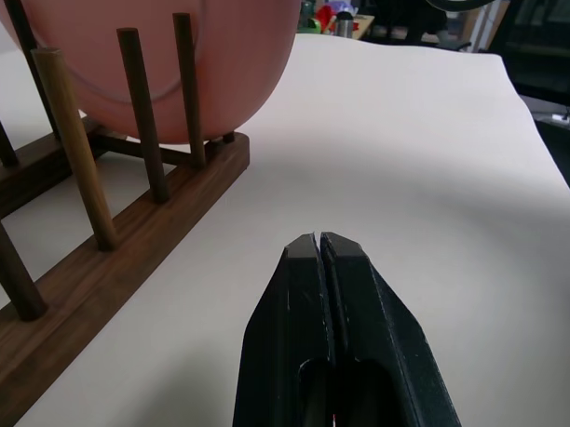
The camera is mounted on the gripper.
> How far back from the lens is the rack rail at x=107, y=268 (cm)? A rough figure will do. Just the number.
14
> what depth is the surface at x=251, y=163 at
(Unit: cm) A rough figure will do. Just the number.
25
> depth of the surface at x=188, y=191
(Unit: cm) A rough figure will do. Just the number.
19
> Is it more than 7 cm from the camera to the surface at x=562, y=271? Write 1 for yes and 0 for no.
1
